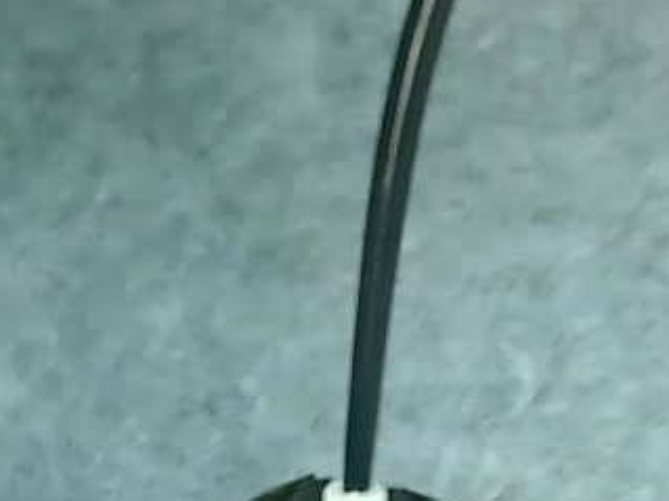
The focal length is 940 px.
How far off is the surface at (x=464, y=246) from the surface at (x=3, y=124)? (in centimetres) 8.7 centimetres
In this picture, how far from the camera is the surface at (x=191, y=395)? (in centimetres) 18.2 centimetres
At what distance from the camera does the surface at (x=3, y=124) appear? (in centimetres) 18.2 centimetres
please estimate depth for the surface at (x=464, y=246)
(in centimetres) 16.9 centimetres
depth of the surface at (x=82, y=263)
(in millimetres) 183 millimetres
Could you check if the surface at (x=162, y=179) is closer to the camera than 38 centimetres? Yes
